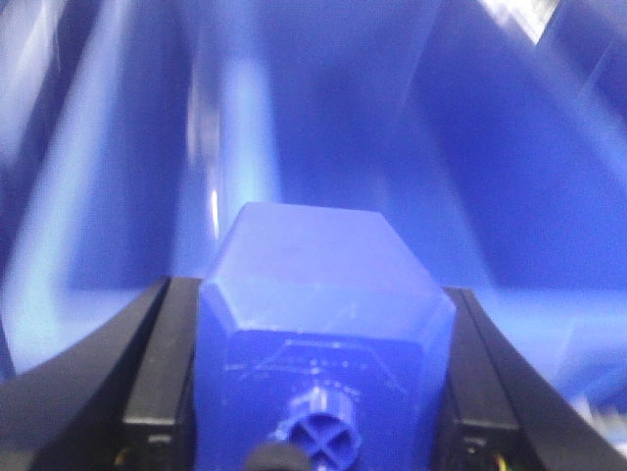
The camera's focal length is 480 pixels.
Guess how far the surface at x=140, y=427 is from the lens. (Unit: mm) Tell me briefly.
The surface at x=140, y=427 is at a depth of 75 millimeters.

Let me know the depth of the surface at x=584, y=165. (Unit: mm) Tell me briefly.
The estimated depth of the surface at x=584, y=165 from the camera is 337 millimeters.

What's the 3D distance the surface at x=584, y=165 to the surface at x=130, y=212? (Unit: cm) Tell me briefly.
The estimated distance from the surface at x=130, y=212 to the surface at x=584, y=165 is 31.3 centimeters.

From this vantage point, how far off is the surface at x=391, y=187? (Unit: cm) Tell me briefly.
From where the picture was taken, the surface at x=391, y=187 is about 50.7 centimeters away.

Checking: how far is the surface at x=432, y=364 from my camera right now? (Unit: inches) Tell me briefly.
The camera sees the surface at x=432, y=364 at a depth of 3.0 inches.

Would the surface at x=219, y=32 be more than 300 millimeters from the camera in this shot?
Yes.

